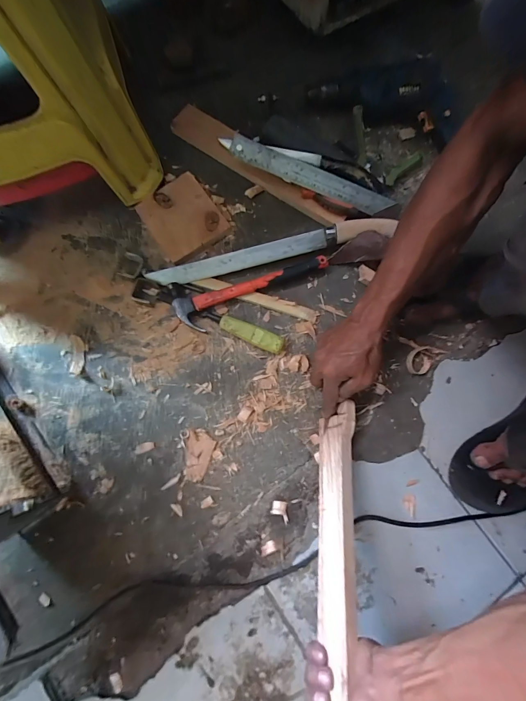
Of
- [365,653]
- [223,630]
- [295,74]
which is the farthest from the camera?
[295,74]

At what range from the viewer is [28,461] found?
0.47 meters

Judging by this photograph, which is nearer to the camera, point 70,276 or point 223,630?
point 223,630

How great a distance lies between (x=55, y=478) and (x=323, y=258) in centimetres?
53.6

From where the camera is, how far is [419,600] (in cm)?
45.0

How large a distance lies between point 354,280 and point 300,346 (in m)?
0.15

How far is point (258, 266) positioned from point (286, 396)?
223mm

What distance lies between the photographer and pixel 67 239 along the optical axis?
0.54 m

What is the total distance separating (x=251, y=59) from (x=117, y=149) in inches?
13.19

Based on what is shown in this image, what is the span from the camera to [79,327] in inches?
20.07

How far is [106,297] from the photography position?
0.52 m

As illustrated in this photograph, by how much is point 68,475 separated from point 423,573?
53.8cm

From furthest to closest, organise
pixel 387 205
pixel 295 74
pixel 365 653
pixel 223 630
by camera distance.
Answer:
pixel 295 74, pixel 387 205, pixel 223 630, pixel 365 653

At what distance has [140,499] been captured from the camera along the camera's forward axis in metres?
0.48

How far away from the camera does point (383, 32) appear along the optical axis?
0.62m

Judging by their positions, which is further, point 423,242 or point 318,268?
point 318,268

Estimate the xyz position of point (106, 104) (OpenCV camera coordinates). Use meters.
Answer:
(-0.213, -0.338, 0.404)

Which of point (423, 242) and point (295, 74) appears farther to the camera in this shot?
point (295, 74)

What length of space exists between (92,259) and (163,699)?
644 mm

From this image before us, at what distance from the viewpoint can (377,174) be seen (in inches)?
21.76

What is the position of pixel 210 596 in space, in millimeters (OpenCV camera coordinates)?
(-73, 343, 452)

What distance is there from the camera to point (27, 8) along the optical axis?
0.29 meters

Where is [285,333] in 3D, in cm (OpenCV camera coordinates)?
(3.8, -3.2, 51.5)
